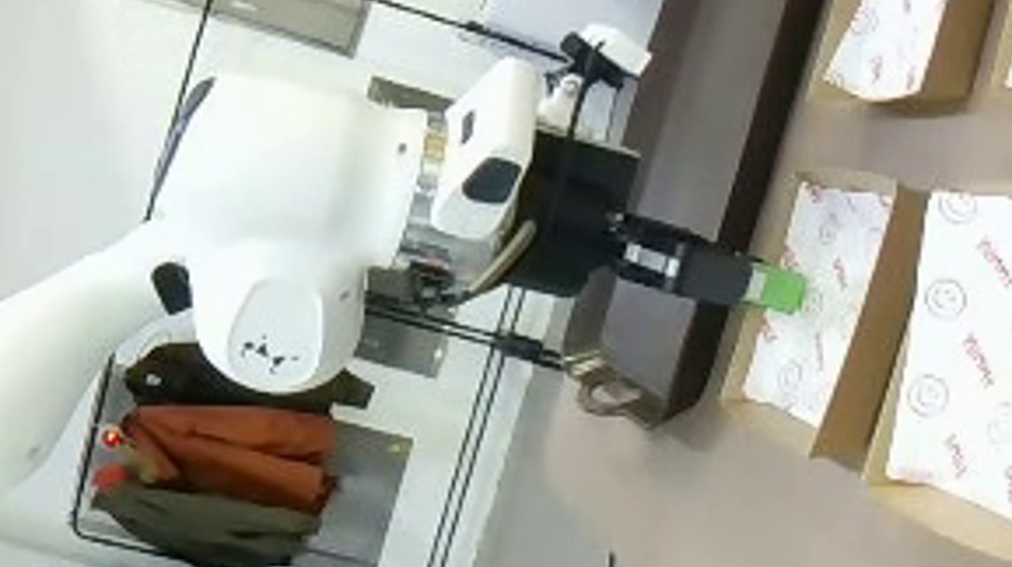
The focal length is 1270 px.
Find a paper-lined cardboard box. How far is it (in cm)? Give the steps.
Location: (807, 372)
Edge pixels: (788, 446), (865, 177)
Size in the image = √((865 - 788)² + (446 - 177)²) = 280 px
True size ≈ 15.1 cm
Depth = focal length · true size / size in the image = 1270 · 15.1 / 280 = 68.5 cm
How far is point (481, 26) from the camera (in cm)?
412.6
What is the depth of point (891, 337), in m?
0.614
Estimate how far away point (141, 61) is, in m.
3.909
